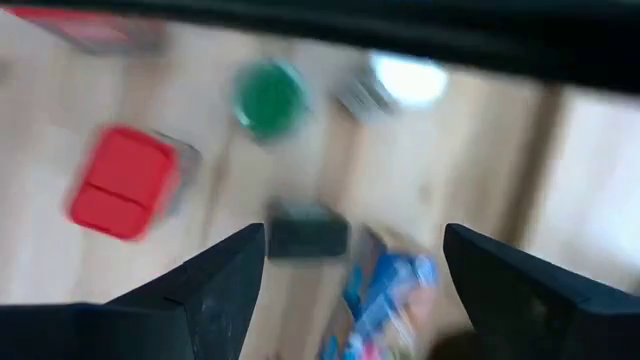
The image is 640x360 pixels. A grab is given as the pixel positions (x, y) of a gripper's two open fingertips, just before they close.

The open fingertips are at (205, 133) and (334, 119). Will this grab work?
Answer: Yes

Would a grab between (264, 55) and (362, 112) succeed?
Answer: No

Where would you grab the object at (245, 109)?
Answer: [[221, 98], [316, 117]]

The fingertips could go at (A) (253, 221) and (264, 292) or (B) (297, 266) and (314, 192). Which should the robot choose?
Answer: B

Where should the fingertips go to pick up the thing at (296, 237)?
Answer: [[302, 263], [307, 195]]

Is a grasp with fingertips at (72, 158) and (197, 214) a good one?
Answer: Yes

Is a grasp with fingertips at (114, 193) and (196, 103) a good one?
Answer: No

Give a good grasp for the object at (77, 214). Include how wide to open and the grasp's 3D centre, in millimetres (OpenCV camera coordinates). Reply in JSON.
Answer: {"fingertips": [[122, 242], [125, 114]], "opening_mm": 89, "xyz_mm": [-140, -1, 223]}

